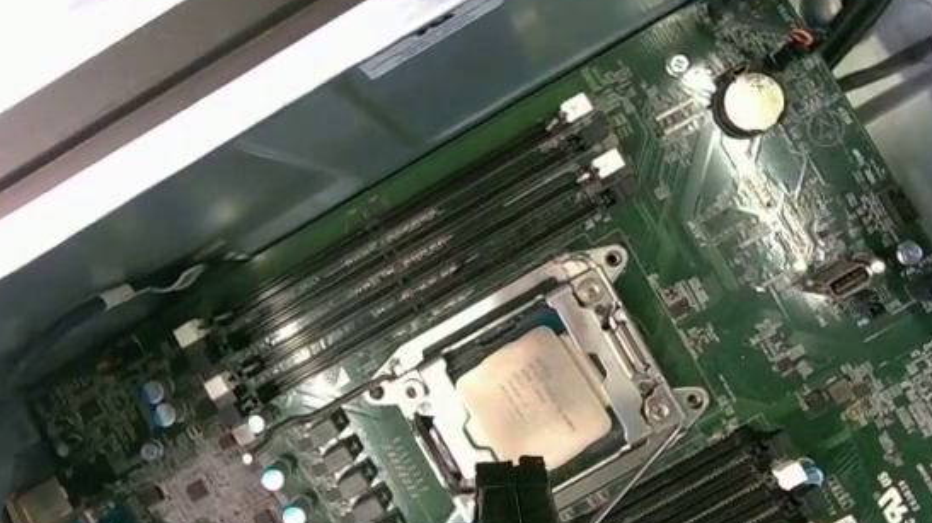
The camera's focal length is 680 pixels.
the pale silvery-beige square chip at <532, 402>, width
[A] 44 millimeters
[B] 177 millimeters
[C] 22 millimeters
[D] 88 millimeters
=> A
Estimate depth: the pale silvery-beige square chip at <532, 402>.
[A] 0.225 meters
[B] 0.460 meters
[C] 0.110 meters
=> A
